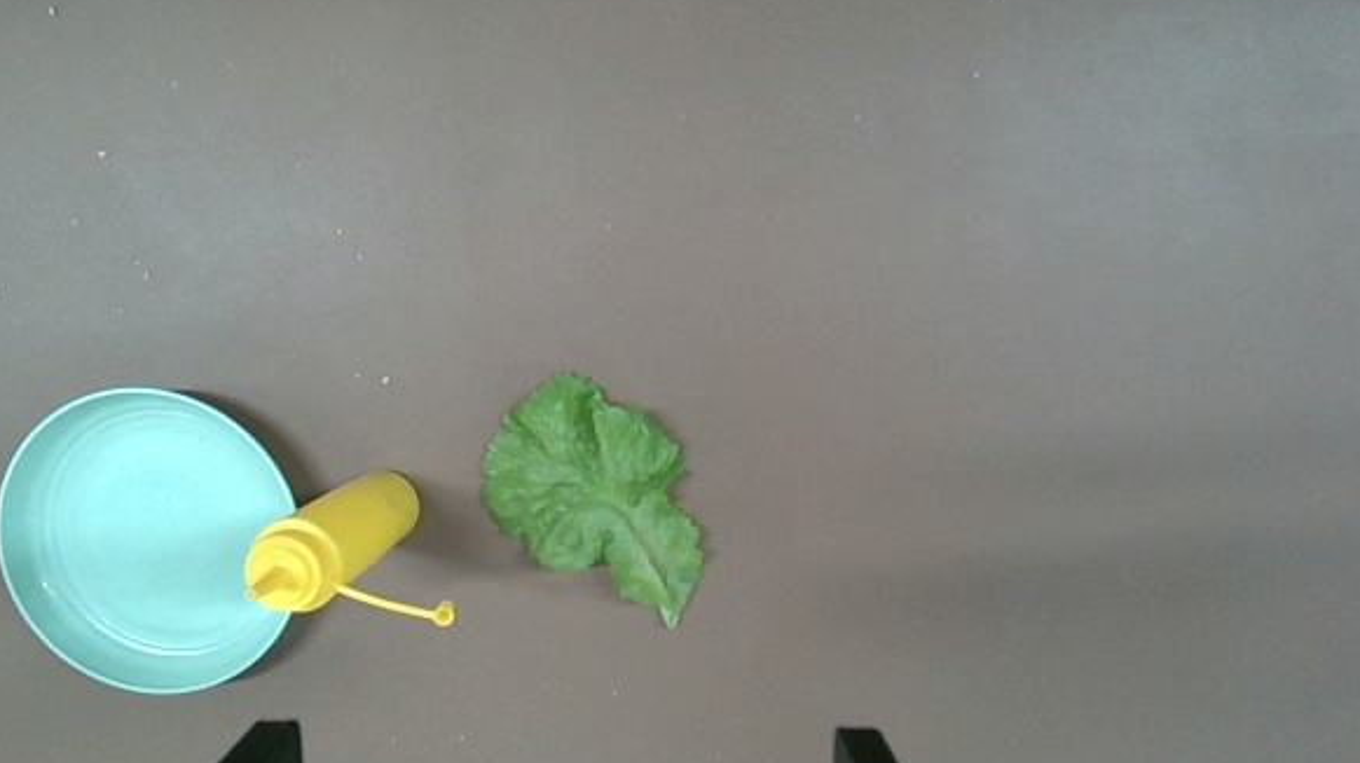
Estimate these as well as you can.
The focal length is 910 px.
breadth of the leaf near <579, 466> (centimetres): 14
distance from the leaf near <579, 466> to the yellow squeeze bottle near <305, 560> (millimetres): 181
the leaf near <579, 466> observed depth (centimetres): 56
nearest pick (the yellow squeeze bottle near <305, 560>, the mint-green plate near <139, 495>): yellow squeeze bottle
